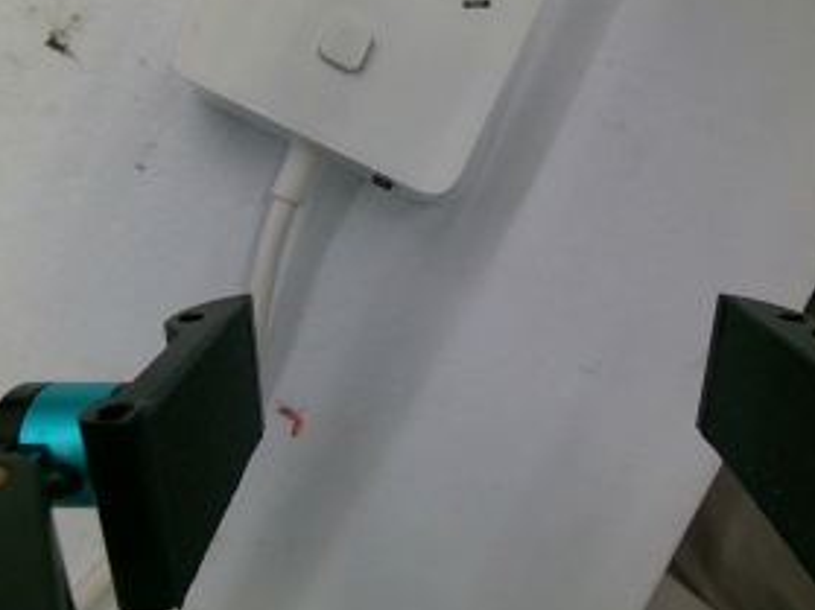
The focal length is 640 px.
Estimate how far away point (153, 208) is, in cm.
19.9
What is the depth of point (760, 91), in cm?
21.1
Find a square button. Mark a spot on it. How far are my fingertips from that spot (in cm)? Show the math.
Where the fingertips would meet: at (483, 338), depth ≈ 11.2 cm
Square button: at (346, 48), depth ≈ 16.9 cm
Ahead = object depth - fingertip depth = 16.9 - 11.2 = 5.7 cm
Right of the fingertips ≈ -3.1 cm
Down from the fingertips ≈ -7.7 cm
Total distance = sqrt(ahead^2 + right^2 + down^2) = sqrt(5.7^2 + (-3.1)^2 + (-7.7)^2) = 10.1 cm
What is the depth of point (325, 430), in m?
0.213
